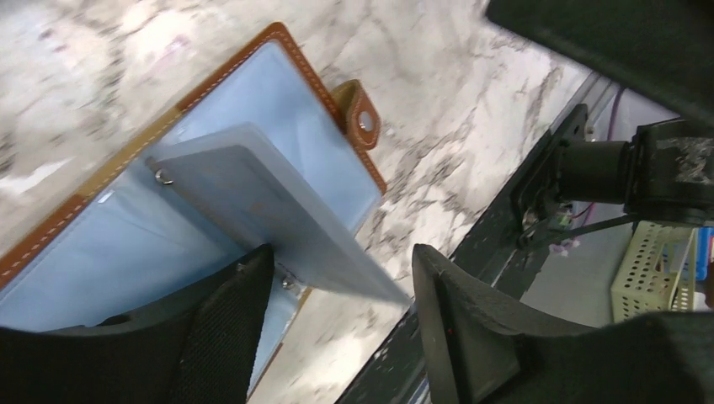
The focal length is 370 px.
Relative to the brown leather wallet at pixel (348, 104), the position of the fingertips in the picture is lower.
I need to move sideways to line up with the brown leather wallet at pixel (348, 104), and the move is 0.2 centimetres to the right.
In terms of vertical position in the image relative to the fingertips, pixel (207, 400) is further down.
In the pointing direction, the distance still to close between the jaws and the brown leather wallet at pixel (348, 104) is 7.1 centimetres.
